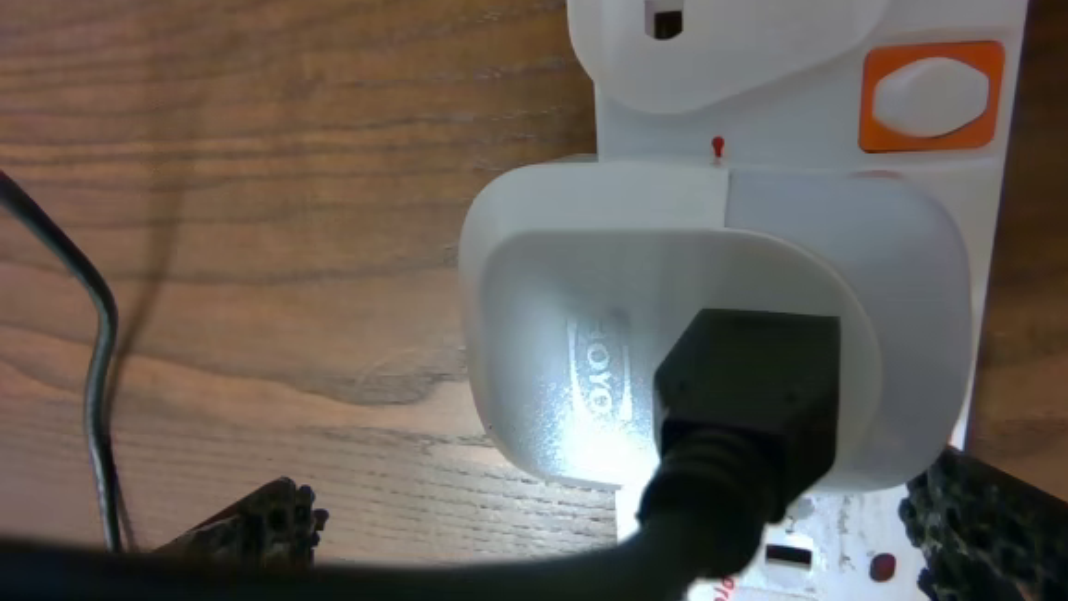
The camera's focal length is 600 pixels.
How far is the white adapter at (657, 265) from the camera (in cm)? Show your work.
Real size ≈ 6.7 cm
Edge pixels: (463, 237), (979, 312)
Apparent size = √((979 − 463)² + (312 − 237)²) = 521 px
Distance from the camera = focal length × real size / apparent size = 600 × 6.7 / 521 = 7.7 cm
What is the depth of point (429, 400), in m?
0.16
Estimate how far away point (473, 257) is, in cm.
8.5
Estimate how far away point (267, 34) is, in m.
0.14
